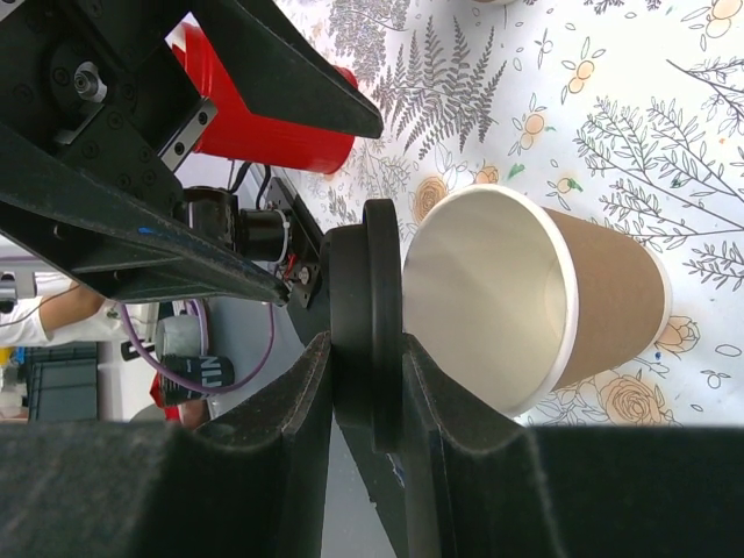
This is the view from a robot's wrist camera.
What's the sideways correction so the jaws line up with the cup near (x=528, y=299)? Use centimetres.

right: 8 centimetres

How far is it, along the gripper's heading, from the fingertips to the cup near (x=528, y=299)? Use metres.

around 0.07 metres

